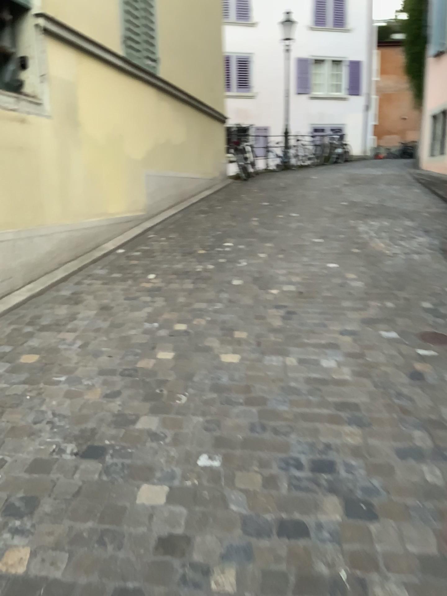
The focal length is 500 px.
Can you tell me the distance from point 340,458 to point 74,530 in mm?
982

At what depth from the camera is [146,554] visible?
1493mm

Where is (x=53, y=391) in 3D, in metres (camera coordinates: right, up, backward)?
(-0.81, -0.48, -2.39)

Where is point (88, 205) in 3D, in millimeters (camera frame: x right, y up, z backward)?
(-1303, 841, -4836)

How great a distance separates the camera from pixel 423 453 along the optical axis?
1.92 metres

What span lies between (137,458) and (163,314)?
1.50m

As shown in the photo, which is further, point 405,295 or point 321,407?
point 405,295

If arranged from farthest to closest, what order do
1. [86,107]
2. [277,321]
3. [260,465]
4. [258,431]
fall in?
[86,107] → [277,321] → [258,431] → [260,465]

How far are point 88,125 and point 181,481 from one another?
3.99 meters

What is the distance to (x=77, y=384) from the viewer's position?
245 centimetres

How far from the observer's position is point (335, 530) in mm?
1575

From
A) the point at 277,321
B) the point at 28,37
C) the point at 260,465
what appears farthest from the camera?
the point at 28,37

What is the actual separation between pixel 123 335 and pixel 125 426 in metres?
0.96

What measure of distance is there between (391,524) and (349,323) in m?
1.64

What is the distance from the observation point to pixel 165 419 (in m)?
2.16

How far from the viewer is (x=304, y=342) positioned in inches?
114

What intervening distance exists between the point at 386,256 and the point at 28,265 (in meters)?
3.08

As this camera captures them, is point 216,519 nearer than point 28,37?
Yes

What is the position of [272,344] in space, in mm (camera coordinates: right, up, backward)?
(287, -306, -2869)

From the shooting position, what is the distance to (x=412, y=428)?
2076 mm

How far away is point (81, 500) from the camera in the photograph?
5.59ft

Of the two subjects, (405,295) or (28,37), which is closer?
(405,295)

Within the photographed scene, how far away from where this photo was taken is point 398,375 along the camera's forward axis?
8.22ft
